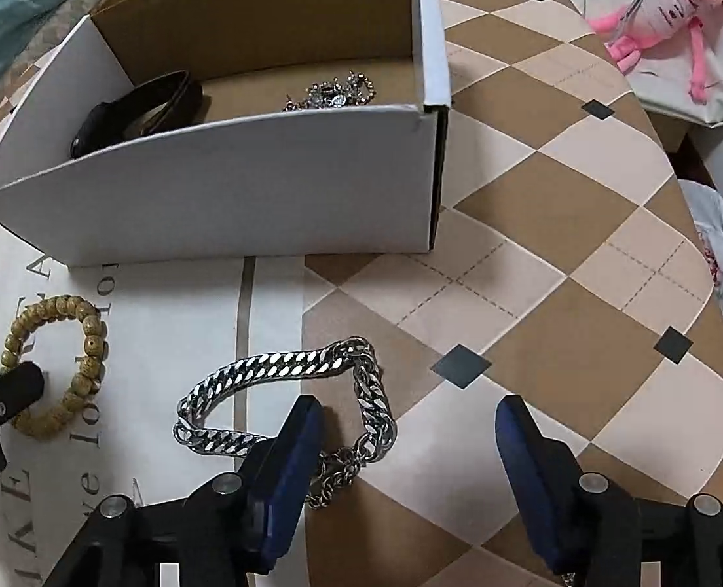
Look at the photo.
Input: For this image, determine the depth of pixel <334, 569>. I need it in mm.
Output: 108
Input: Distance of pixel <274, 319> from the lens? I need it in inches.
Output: 5.5
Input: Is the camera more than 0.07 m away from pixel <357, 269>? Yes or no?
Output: yes
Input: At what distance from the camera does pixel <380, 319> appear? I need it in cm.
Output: 13.5
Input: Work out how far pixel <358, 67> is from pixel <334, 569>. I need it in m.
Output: 0.214
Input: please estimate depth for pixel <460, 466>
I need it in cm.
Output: 11.5
